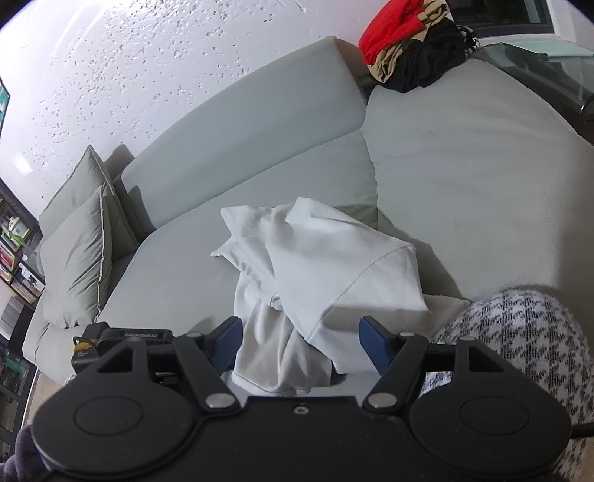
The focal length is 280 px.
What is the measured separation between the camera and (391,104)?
1.522ft

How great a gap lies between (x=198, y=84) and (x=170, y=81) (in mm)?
105

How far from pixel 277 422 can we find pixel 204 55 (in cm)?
91.9

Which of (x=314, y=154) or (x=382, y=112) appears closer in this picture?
(x=382, y=112)

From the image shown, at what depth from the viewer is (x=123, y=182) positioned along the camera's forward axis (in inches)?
34.35

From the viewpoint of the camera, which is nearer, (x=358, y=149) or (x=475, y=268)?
(x=475, y=268)

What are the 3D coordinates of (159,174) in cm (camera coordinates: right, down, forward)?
(-48.4, -27.0, 80.6)

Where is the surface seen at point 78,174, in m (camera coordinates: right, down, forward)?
(-0.901, -0.321, 0.794)

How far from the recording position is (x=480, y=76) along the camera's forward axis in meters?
0.31

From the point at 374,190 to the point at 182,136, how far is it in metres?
0.62

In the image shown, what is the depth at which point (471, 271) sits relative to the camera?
0.658 ft

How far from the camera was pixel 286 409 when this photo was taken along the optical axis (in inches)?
2.22

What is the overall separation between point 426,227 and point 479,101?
0.725 feet

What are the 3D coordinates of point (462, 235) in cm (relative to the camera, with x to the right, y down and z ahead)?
(14.5, -1.8, 22.2)

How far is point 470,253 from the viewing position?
0.680ft

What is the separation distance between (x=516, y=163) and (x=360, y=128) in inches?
17.95

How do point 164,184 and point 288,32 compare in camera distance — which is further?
point 164,184

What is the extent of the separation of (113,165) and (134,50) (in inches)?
20.48

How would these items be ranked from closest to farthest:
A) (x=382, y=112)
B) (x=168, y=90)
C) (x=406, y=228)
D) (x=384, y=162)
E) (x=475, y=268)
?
(x=475, y=268) → (x=406, y=228) → (x=384, y=162) → (x=382, y=112) → (x=168, y=90)

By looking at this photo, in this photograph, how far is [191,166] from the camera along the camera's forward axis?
29.88 inches

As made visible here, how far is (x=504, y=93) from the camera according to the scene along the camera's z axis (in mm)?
260

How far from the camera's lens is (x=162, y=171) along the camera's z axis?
2.614 ft

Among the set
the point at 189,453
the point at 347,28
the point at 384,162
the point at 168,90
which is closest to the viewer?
the point at 189,453
